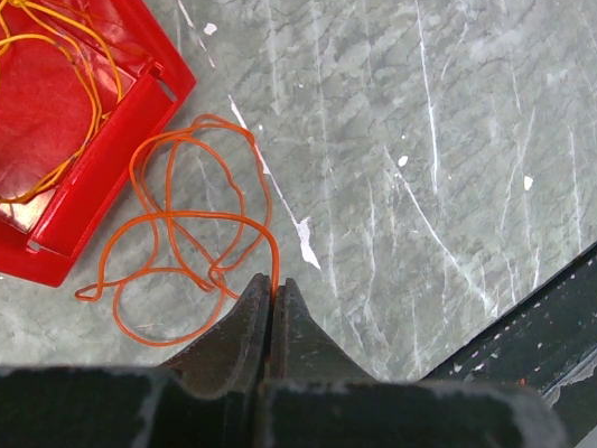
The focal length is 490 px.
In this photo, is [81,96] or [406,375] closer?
[81,96]

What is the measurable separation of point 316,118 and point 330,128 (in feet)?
0.04

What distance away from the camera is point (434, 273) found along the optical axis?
0.32 metres

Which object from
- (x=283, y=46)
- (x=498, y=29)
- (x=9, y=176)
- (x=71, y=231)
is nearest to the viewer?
(x=71, y=231)

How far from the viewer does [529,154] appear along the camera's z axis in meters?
0.35

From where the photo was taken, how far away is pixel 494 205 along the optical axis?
0.34 m

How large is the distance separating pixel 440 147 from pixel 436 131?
1.1 cm

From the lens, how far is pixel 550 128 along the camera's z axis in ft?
1.18

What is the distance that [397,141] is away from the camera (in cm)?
31.3

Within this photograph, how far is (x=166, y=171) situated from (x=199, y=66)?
6.2 centimetres

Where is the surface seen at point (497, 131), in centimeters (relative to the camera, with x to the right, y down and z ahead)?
(14.1, -6.5, 34.2)

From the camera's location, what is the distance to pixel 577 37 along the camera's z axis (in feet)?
1.21

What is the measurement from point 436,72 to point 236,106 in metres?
0.14

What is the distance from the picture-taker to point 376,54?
1.011 feet

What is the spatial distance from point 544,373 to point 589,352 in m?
0.05

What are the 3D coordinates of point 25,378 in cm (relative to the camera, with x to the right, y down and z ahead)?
(-1.9, 1.1, 3.4)

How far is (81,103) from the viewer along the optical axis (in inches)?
9.66

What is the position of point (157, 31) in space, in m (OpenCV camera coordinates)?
(-0.059, -0.081, 0.203)

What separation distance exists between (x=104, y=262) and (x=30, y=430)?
0.24 metres

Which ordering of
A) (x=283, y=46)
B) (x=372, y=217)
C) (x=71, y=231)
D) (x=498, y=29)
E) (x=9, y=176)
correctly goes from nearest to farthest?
(x=71, y=231) → (x=9, y=176) → (x=283, y=46) → (x=372, y=217) → (x=498, y=29)

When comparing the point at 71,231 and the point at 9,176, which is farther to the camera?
the point at 9,176

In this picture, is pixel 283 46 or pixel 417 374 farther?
pixel 417 374

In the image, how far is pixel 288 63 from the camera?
28.8 cm
